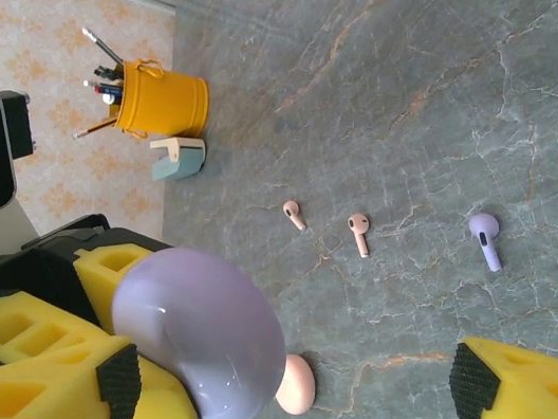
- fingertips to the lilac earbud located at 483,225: 17 cm
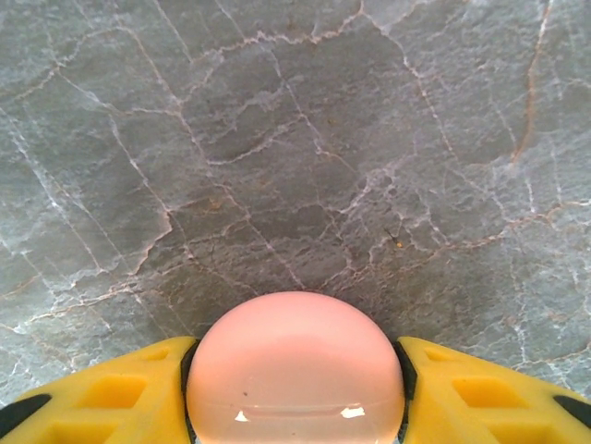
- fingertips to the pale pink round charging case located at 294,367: 2 cm
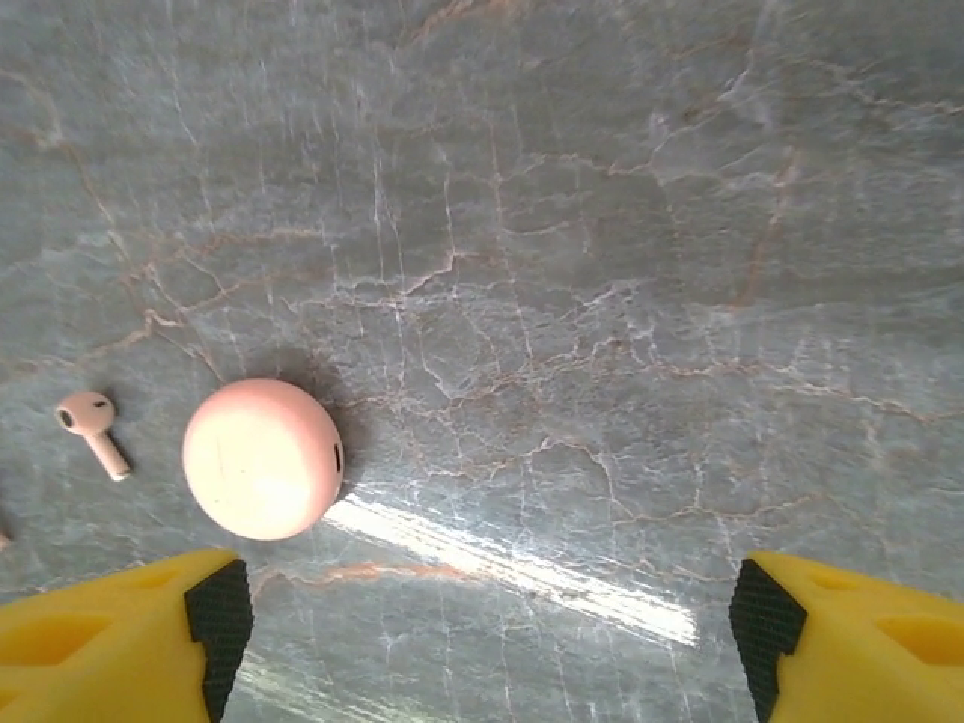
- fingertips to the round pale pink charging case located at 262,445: 10 cm
